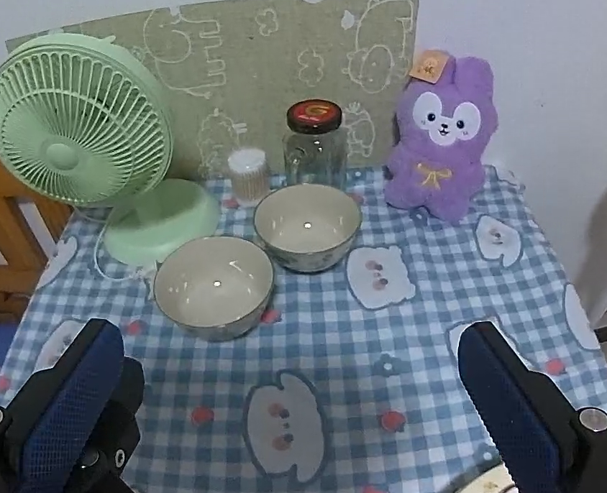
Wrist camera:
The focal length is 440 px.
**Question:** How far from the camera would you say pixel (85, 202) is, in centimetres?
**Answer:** 45.5 centimetres

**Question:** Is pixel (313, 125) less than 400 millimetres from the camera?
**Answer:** no

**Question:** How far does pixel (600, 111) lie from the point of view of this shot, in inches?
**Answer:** 24.3 inches

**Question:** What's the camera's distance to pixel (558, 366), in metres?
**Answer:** 0.423 metres

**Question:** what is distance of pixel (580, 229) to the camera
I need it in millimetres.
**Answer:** 813 millimetres

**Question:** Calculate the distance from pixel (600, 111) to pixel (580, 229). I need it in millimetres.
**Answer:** 287 millimetres

